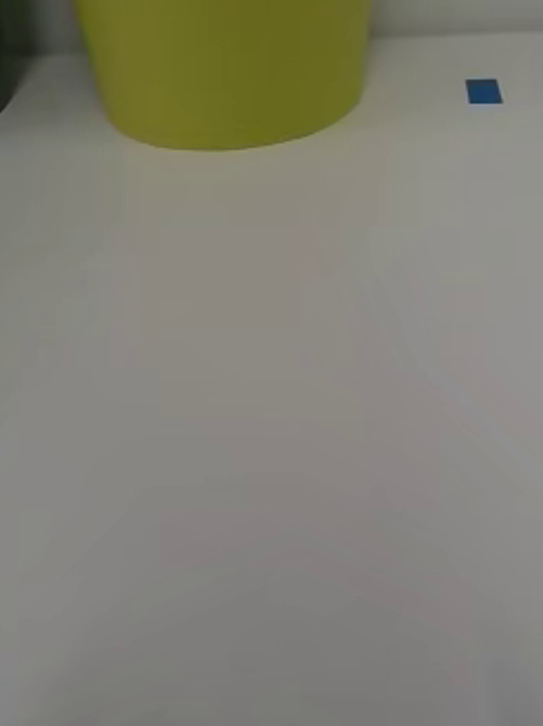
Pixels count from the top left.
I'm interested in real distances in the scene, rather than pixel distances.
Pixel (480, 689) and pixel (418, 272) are 0.194 m apart.
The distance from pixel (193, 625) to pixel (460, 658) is 0.072 m.
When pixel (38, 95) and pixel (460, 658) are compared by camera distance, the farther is pixel (38, 95).
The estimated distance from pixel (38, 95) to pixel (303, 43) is 0.203 m.
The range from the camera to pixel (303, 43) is 0.447 m.
